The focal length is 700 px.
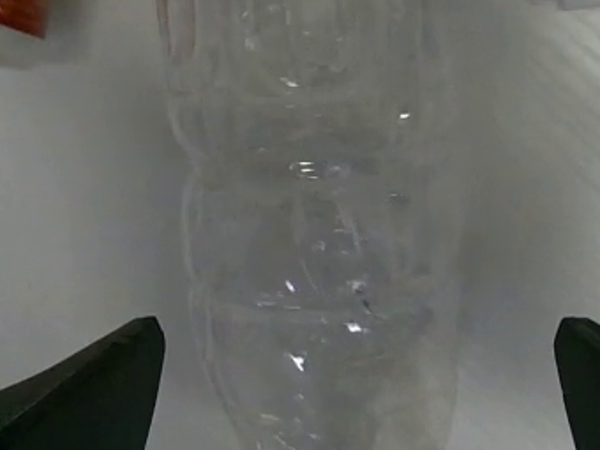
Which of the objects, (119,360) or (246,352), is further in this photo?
(246,352)

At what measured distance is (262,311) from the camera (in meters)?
0.208

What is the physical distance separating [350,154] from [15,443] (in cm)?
12.0

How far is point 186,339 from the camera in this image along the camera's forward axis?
0.717 feet

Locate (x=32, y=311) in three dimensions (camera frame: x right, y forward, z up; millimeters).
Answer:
(-85, 231, -28)

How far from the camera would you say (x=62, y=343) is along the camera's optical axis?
23.1 cm

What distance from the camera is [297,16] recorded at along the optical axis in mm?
185

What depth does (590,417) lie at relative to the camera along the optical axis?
121 millimetres

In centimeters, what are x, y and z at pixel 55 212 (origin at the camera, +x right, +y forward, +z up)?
(-7.4, 21.9, 0.4)

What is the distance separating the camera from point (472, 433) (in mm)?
202

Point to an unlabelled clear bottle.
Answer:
(313, 205)

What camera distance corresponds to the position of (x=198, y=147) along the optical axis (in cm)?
20.2

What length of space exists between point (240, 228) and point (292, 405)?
0.057 metres

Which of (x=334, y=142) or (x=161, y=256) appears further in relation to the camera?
(x=161, y=256)

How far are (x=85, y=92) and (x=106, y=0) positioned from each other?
27 millimetres

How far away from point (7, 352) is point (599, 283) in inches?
7.38

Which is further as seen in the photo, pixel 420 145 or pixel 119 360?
pixel 420 145

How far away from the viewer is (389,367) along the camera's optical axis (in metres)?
0.203
